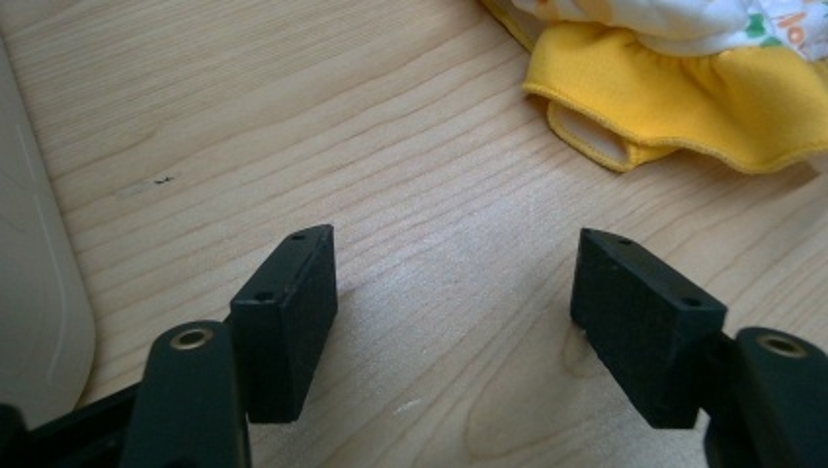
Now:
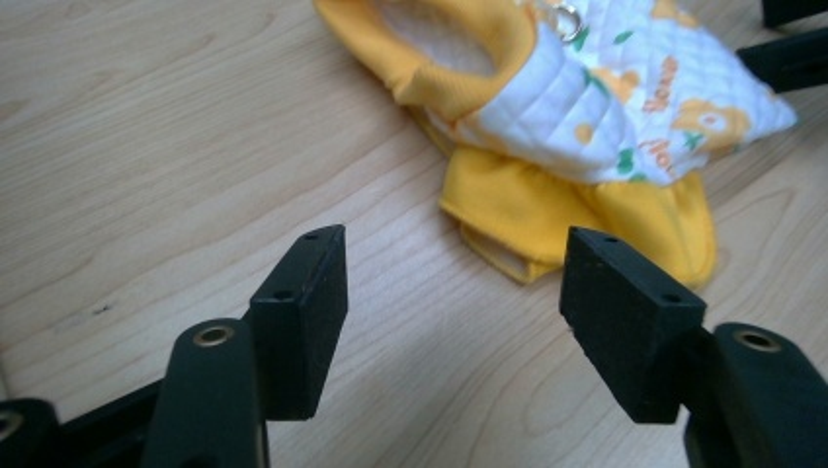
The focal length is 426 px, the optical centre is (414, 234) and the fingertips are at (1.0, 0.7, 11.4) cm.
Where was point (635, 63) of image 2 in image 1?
out of view
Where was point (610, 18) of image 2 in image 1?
out of view
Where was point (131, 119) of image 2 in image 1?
[193, 9]
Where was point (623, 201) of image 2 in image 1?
[755, 65]
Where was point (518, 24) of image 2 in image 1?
out of view
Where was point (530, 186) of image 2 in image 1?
[632, 64]
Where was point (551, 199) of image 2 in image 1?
[655, 81]
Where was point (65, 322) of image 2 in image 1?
[127, 190]
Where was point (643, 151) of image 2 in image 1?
[773, 22]
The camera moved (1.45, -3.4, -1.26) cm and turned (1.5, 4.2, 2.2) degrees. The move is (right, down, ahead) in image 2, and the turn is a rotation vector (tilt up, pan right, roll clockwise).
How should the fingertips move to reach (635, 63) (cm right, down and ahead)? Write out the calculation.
Match in image 1: out of view, so can't triangulate
Estimated depth ≈ 17.9 cm
Right of the camera ≈ 9.4 cm
Down from the camera ≈ -7.3 cm
From the fingertips = (right, down, depth) - fingertips = (9.4, -7.3, 17.9) - (1.0, 0.7, 11.4) = (8.4, -8.0, 6.5) cm
Between the fingers? no
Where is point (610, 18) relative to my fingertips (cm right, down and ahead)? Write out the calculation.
Match in image 1: out of view, so can't triangulate
Estimated depth ≈ 19.4 cm
Right of the camera ≈ 9.0 cm
Down from the camera ≈ -10.0 cm
From the fingertips = (right, down, depth) - fingertips = (9.0, -10.0, 19.4) - (1.0, 0.7, 11.4) = (8.0, -10.7, 8.0) cm
Between the fingers? no
